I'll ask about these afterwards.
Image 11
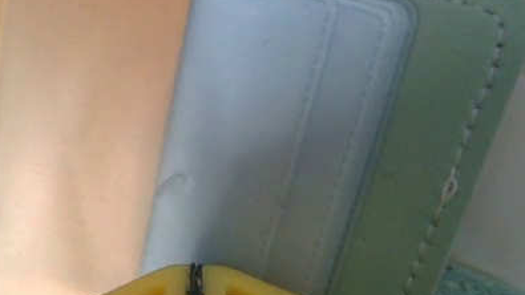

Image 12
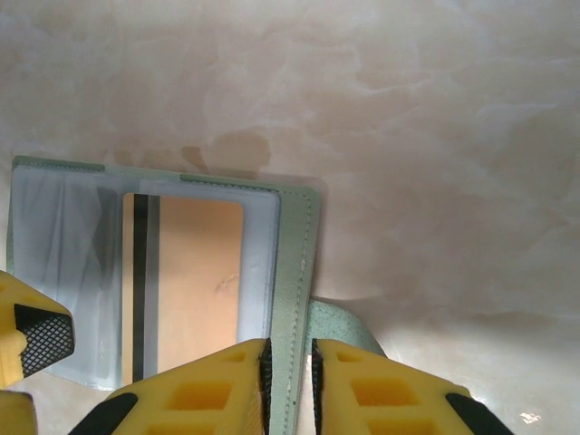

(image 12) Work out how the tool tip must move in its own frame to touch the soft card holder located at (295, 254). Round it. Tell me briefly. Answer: The soft card holder located at (295, 254) is 0 centimetres right, 0 centimetres up and 5 centimetres forward.
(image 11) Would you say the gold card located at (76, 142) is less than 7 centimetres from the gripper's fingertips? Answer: Yes.
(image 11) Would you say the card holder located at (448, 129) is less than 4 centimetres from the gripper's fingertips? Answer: No.
